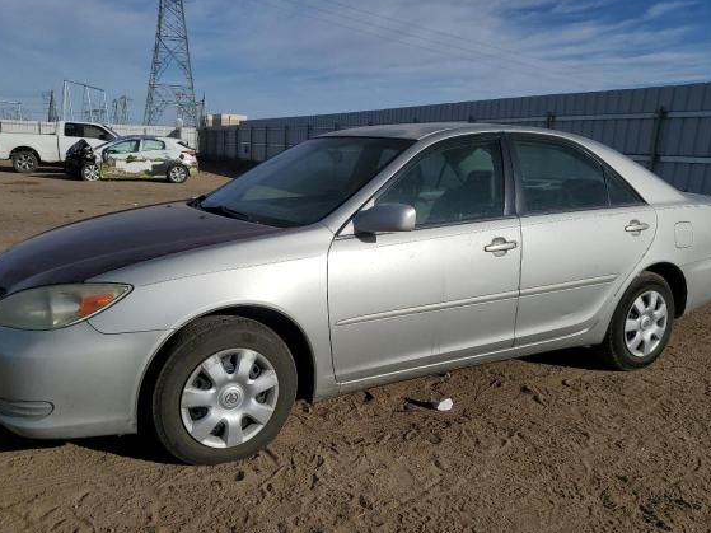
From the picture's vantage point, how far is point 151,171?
64.5 ft

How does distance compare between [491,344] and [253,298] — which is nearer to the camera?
[253,298]

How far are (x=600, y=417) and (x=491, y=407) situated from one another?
1.98 feet

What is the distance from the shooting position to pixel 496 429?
338 cm

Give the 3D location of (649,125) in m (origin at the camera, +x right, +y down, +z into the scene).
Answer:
(6.24, -3.00, 13.52)

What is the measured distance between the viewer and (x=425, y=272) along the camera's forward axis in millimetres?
3212

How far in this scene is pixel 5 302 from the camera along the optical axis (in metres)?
2.65

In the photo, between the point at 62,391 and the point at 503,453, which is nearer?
the point at 62,391

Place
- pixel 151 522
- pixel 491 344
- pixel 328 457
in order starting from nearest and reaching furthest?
pixel 151 522
pixel 328 457
pixel 491 344

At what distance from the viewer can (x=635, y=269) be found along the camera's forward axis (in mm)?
4039

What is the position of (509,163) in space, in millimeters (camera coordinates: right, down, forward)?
(905, -606, 3718)

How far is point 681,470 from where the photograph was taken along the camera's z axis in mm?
3031

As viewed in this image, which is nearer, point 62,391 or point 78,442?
point 62,391

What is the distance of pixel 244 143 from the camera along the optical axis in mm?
36528

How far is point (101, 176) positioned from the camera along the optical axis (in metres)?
19.0

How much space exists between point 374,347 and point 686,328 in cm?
341

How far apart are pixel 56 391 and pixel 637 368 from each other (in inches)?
141

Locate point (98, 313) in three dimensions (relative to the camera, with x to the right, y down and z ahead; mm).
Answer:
(-1058, 194, 2548)

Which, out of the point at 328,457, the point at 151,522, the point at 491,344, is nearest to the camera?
the point at 151,522

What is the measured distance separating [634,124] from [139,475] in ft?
44.9

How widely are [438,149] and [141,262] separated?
1.74 metres

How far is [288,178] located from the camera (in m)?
3.85

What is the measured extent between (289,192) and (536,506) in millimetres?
2102
